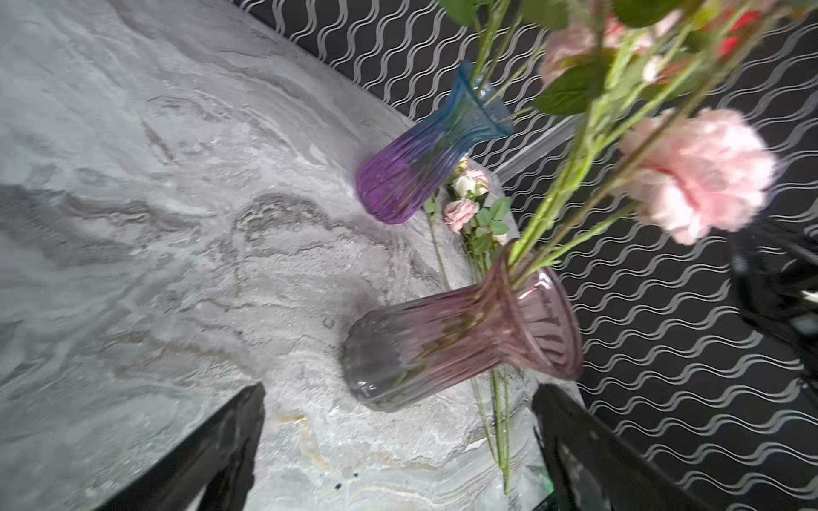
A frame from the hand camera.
Operator: Would the hand remain short of the pink vase located at (x=419, y=345) following a 8 centimeters forward move along its axis?
1) Yes
2) No
Robot: 1)
Operator: The purple vase located at (x=407, y=171) is how far from the camera?
1) 39.9 centimeters
2) 76.1 centimeters
Robot: 1)
Operator: What's the sideways correction so the jaws line up with the purple vase located at (x=407, y=171)?
Robot: Right by 0.6 centimeters.
Operator: How much left-right adjustment before the fingers are lined up with the pink vase located at (x=419, y=345)?
Robot: Right by 1.4 centimeters.
